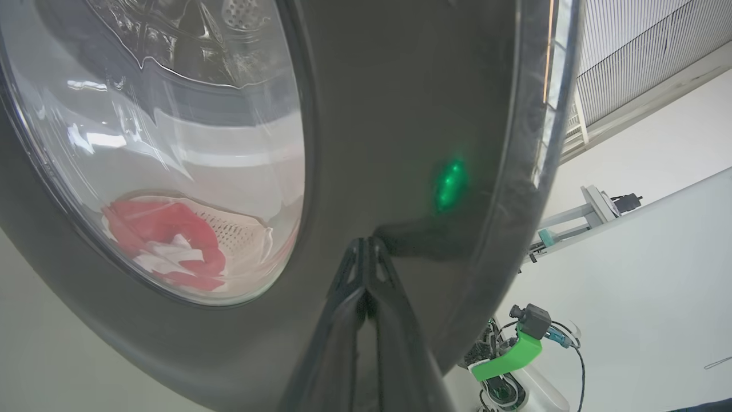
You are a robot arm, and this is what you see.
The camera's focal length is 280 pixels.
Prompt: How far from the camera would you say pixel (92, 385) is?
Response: approx. 16.8 in

